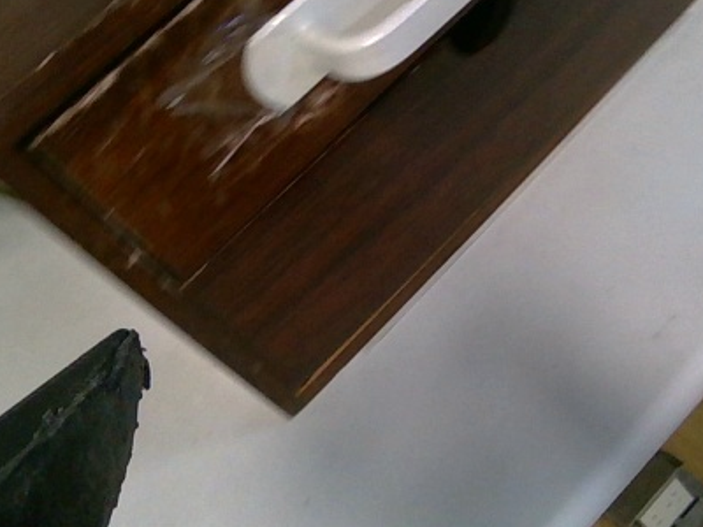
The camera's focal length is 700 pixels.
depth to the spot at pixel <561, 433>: 297mm.
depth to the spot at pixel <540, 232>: 350mm.
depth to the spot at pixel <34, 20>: 205mm.
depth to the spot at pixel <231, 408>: 366mm.
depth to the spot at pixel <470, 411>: 316mm.
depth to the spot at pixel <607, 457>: 285mm.
